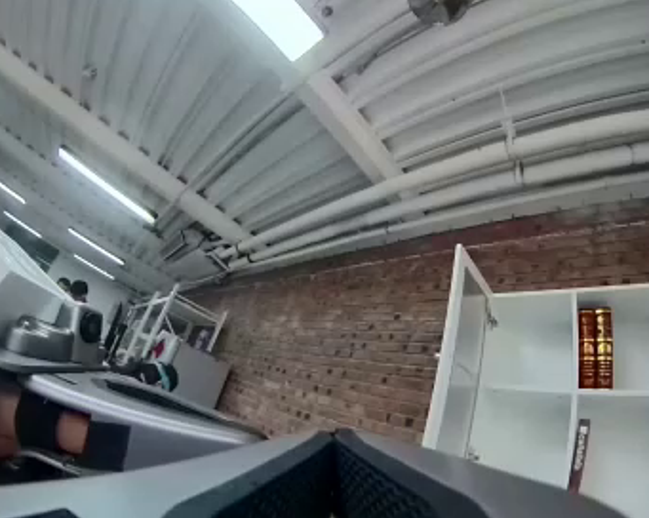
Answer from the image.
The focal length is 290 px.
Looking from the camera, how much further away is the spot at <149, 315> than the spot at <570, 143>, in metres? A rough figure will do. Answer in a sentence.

I'd say 2.1 m.

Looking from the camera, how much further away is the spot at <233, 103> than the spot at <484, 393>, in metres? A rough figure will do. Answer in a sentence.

I'd say 1.1 m.

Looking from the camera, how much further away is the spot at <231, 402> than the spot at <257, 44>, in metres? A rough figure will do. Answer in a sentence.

I'd say 0.9 m.

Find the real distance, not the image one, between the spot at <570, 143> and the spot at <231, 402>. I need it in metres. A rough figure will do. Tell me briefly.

Roughly 2.7 m in a straight line.

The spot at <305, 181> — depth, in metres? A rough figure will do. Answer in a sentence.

The camera is 2.3 m from the spot at <305, 181>.

